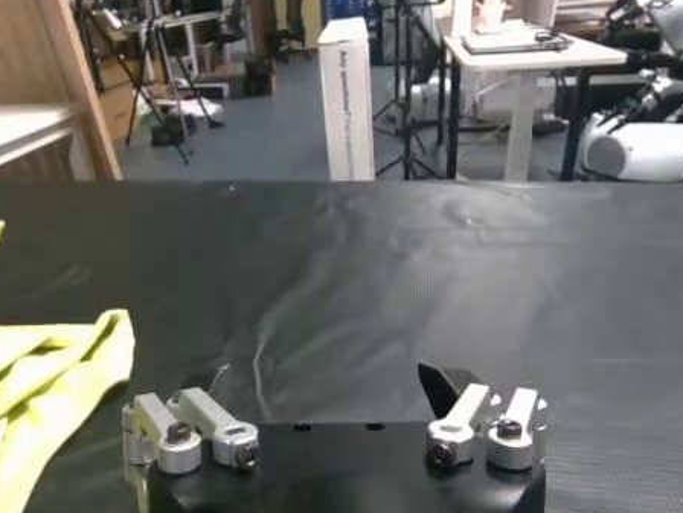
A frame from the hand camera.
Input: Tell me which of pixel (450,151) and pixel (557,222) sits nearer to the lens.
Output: pixel (557,222)
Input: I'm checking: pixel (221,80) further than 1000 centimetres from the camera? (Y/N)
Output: N
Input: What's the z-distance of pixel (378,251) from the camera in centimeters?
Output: 46.1 centimetres
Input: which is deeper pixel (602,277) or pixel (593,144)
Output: pixel (593,144)
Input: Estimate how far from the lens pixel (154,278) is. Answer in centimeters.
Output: 43.7 centimetres
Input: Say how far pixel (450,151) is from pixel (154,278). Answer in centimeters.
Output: 184.3 centimetres
